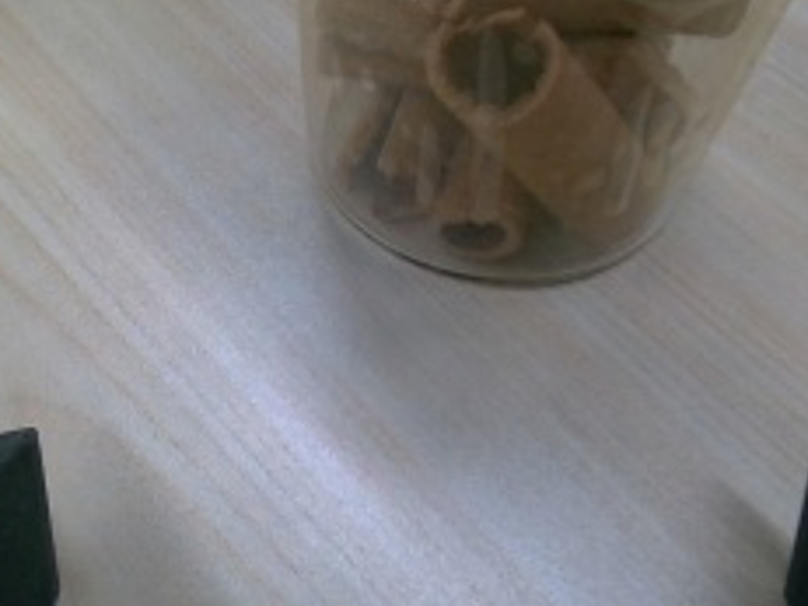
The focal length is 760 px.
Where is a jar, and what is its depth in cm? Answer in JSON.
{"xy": [519, 106], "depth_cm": 9.2}
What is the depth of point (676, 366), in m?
0.111
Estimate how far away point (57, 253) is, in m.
0.121
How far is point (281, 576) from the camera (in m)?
0.097
